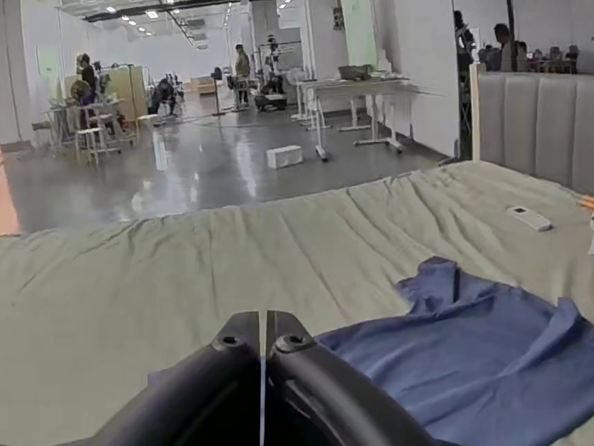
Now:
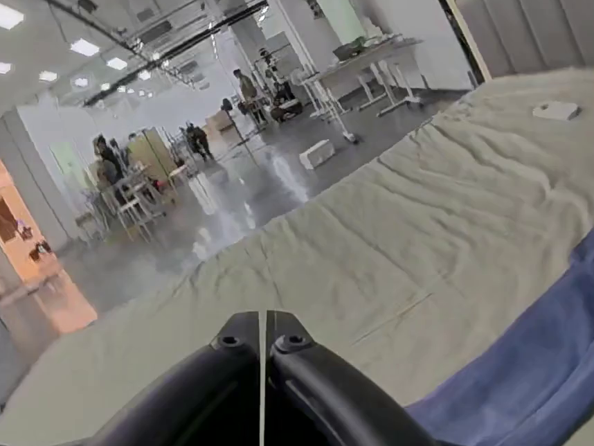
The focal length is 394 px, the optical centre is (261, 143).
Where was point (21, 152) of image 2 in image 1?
[8, 40]
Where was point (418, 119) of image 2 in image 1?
[393, 165]
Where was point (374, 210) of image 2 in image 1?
[329, 239]
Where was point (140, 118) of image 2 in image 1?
[131, 52]
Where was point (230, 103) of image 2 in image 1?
[220, 73]
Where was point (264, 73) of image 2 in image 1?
[265, 58]
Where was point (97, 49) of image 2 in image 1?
out of view
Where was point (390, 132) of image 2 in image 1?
[361, 165]
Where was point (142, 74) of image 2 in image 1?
[150, 12]
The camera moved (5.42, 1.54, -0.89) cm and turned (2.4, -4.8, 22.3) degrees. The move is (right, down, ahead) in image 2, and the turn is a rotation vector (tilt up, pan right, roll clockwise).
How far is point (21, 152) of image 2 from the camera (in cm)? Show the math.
Match in image 1: (8, 40)
Lens distortion: too large to triangulate
Estimated depth: about 664.5 cm
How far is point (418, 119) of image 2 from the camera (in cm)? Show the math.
Match in image 1: (393, 165)
Lens distortion: too large to triangulate
Estimated depth: about 330.1 cm
